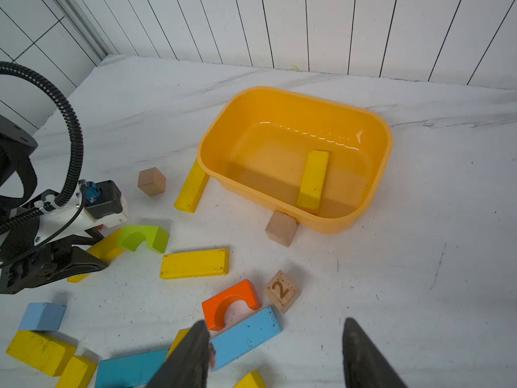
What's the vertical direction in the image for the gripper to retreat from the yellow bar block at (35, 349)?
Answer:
up
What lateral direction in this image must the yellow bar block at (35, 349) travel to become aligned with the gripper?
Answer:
right
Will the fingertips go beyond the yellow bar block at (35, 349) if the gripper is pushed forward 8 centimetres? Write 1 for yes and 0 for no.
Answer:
0
